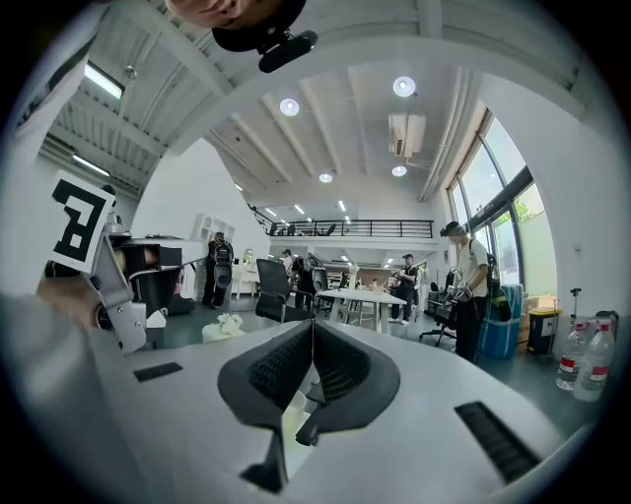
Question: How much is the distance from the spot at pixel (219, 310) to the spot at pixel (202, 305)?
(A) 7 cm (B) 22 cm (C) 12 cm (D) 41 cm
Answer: (D) 41 cm

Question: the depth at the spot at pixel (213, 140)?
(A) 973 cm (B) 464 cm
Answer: (B) 464 cm

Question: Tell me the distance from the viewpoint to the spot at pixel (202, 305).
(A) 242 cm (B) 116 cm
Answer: (A) 242 cm

